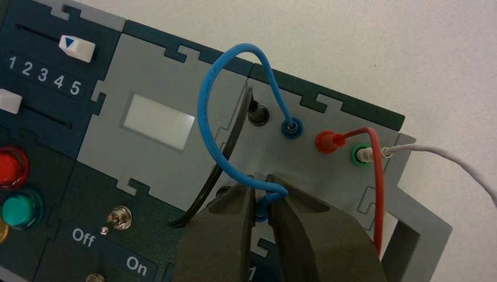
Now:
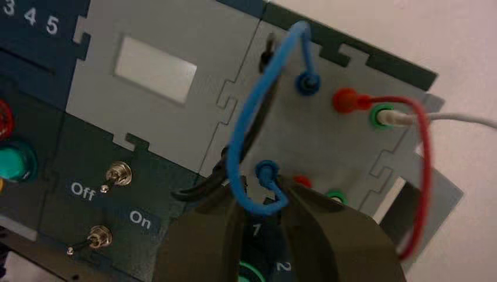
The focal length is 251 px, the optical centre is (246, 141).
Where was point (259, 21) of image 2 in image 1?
[247, 79]
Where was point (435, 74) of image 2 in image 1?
[404, 116]
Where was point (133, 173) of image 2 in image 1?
[133, 216]
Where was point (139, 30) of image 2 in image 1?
[147, 89]
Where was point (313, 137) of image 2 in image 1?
[301, 176]
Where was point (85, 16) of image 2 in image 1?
[103, 80]
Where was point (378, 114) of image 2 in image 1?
[357, 153]
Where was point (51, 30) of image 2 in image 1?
[74, 92]
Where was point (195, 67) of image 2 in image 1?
[193, 117]
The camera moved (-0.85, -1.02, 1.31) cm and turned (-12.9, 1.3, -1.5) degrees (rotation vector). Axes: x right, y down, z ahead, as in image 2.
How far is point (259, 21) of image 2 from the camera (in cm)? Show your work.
In image 1: (247, 79)
Lens distortion: small
Corrected for the turn = (247, 79) rotated by (12.9, -1.3, 1.5) degrees = (244, 14)
Disparity in x = 244 - 259 = -15 px
Pixels from centre = 244 - 246 = -2 px
Depth = (focal length * move right - pixels from centre * move ahead) / disparity = (251 * (-0.85) - (-2) * 1.31) / (-15) = (-213.35 - (-2.62)) / (-15) = -210.73 / (-15) = 14.0 cm
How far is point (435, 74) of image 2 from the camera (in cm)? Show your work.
In image 1: (404, 116)
Lens distortion: small
Corrected for the turn = (404, 116) rotated by (12.9, -1.3, 1.5) degrees = (405, 62)
Disparity in x = 405 - 435 = -30 px
Pixels from centre = 405 - 246 = 159 px
Depth = (focal length * move right - pixels from centre * move ahead) / disparity = (251 * (-0.85) - 159 * 1.31) / (-30) = (-213.35 - 208.29) / (-30) = -421.64 / (-30) = 14.1 cm
